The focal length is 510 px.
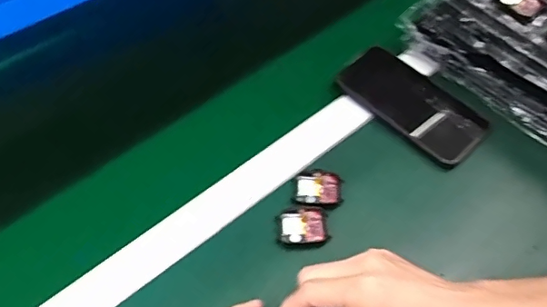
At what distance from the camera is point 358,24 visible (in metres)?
0.608

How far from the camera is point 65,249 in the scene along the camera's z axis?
560 millimetres

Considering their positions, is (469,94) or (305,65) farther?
(305,65)

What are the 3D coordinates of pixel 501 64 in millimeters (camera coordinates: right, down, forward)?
(224, -87, 499)

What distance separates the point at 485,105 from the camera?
0.539 meters

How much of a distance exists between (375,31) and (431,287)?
32.6 centimetres

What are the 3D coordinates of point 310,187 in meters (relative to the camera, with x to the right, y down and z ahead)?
(0.035, 0.032, 0.484)

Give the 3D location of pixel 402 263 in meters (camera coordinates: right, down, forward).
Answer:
(0.101, 0.086, 0.395)

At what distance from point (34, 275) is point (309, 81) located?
0.376 m

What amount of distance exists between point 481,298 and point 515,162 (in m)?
0.184

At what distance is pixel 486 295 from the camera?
380 mm

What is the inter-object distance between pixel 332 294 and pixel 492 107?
292 mm

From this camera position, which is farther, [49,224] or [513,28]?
[49,224]

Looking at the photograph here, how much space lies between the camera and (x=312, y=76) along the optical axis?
612 millimetres

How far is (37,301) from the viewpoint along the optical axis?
548 mm

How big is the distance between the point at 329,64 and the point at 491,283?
0.321m

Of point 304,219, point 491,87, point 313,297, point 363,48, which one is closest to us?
point 313,297

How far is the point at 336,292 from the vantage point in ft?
1.191

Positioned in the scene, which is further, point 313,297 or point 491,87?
point 491,87

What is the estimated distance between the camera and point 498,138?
50.5 cm

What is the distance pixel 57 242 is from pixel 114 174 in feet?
0.309

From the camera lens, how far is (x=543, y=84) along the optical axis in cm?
47.8

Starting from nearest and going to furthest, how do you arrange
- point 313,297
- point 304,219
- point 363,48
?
point 313,297 < point 304,219 < point 363,48
